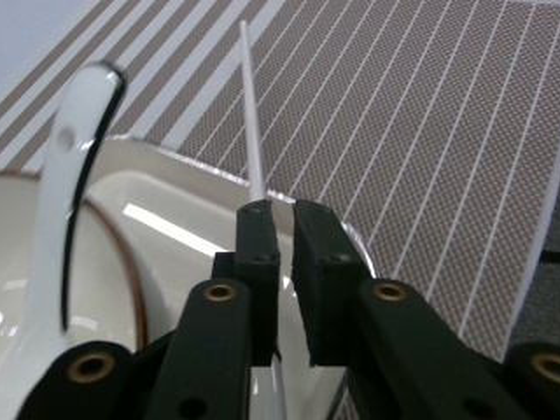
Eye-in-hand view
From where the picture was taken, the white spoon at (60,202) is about 0.089 meters away.
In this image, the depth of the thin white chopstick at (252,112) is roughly 0.188 meters.
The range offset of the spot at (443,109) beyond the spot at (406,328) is 0.113 meters.
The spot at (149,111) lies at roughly 0.202 meters from the camera.
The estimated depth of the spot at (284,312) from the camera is 0.130 meters.
